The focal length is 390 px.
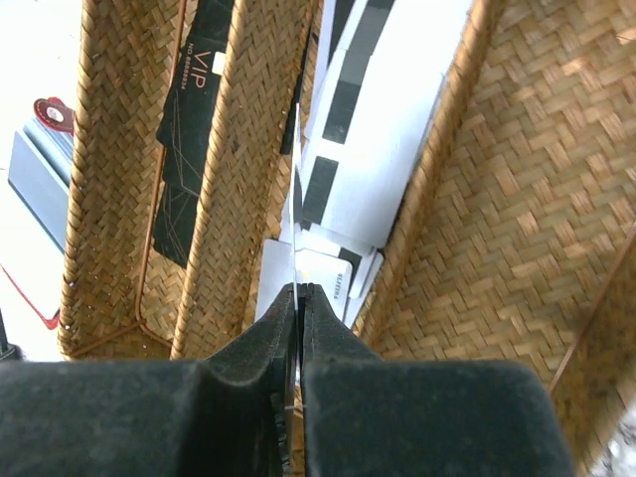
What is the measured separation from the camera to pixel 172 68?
0.22m

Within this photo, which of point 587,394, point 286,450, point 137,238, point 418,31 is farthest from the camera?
point 137,238

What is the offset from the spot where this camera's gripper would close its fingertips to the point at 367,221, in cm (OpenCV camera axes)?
(2.9, -3.0, 4.8)

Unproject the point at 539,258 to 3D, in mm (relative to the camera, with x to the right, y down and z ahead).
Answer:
(100, 8, 177)

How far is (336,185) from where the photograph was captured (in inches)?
7.84

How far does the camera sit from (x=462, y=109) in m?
0.17

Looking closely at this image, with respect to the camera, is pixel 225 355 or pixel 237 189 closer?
pixel 225 355

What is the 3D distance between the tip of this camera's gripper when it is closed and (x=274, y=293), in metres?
0.08

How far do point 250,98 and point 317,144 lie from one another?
0.04 meters

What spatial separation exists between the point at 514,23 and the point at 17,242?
1.275ft

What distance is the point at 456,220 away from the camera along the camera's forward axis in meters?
0.19

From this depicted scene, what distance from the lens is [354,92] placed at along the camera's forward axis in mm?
188

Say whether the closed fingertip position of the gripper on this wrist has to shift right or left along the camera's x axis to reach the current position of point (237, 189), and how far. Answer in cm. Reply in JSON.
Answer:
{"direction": "left", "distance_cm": 3.5}

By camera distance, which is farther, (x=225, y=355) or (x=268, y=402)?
(x=225, y=355)

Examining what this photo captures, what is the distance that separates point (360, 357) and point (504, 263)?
0.429 ft

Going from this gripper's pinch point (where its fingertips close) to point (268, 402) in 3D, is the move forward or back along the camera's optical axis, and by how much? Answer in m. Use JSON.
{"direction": "back", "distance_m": 0.096}

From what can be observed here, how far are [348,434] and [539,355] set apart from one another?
0.19 m

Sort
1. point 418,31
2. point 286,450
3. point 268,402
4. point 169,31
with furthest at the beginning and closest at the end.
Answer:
point 169,31
point 418,31
point 286,450
point 268,402

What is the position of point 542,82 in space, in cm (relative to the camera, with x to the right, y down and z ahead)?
(9.4, -6.8, 16.5)

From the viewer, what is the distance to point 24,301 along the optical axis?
339mm

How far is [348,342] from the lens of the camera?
0.289 feet

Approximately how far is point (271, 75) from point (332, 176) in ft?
0.18

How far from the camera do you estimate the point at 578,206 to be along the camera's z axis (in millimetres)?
167

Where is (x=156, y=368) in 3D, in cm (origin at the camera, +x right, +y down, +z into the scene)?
(-1.4, 1.1, 3.4)

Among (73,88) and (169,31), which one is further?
(73,88)

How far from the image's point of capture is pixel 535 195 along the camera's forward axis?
0.17 m

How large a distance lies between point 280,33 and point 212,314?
142 millimetres
